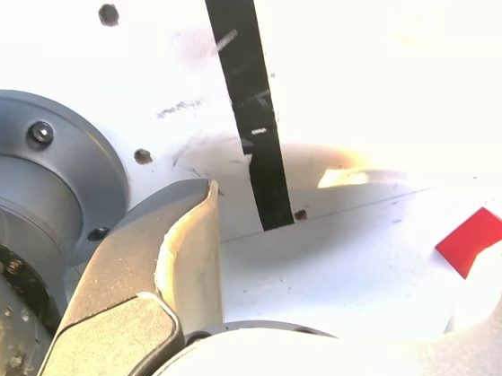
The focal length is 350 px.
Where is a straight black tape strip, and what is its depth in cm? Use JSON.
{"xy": [255, 143], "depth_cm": 19.2}
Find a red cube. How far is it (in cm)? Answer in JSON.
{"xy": [471, 241], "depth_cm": 23.1}
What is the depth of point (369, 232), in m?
0.24
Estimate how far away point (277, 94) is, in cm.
17.7
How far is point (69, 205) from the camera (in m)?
0.17
